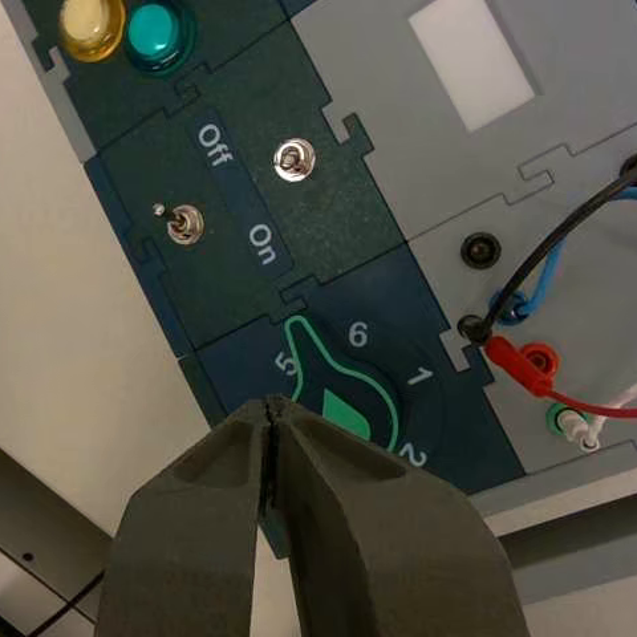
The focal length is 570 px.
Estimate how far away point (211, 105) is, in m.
0.23
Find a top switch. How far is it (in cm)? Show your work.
Pixel: (293, 159)
Endpoints: (294, 138), (294, 182)
Size in the image = 182 - 138 = 44 px
Real size: about 1.7 cm
Depth = focal length * real size / size in the image = 570 * 1.7 / 44 = 22.0 cm
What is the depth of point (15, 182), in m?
0.38
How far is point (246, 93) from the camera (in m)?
0.23
